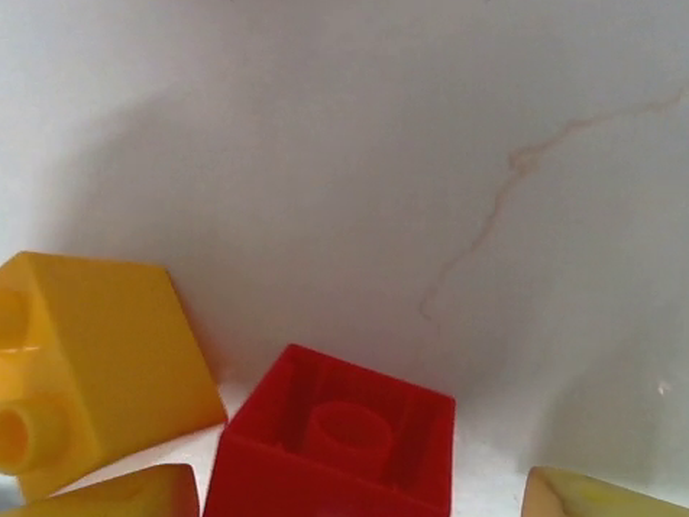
[request] From this vantage point, how far off is the upturned red lego at (x=327, y=487)?
1) 7 centimetres
2) 14 centimetres
3) 53 centimetres
4) 27 centimetres
[reply] 1
[request] camera to the surface at (x=378, y=383) distance pls
1) 13 centimetres
2) 19 centimetres
3) 27 centimetres
4) 10 centimetres
[reply] 4
[request] How far off is the surface at (x=58, y=436) from whoever took this picture?
1) 4 centimetres
2) 8 centimetres
[reply] 2
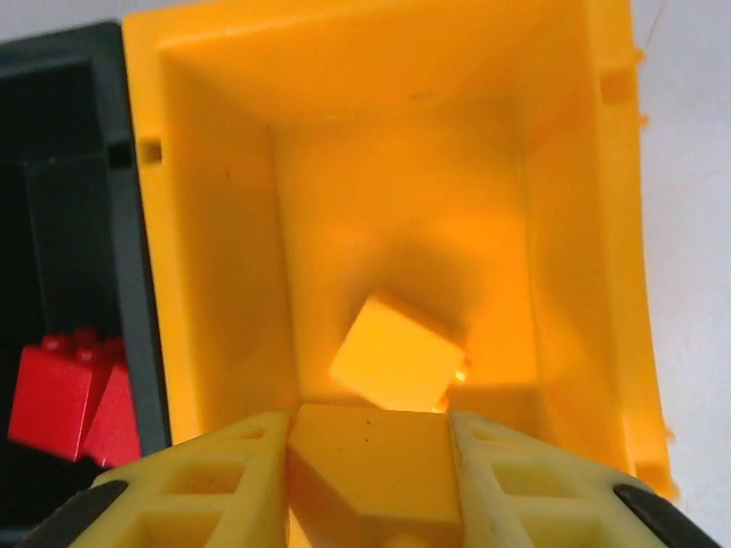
[request] From this vantage point, how far off is the yellow-orange bin at (x=217, y=228)?
1) 61 centimetres
2) 13 centimetres
3) 22 centimetres
4) 37 centimetres
[reply] 2
[request] camera to the yellow-orange square brick at (x=366, y=485) distance pls
1) 24 centimetres
2) 7 centimetres
3) 4 centimetres
4) 13 centimetres
[reply] 2
[request] How far off is the surface at (x=361, y=33) from whoever took this picture?
1) 12 centimetres
2) 23 centimetres
3) 16 centimetres
4) 8 centimetres
[reply] 1
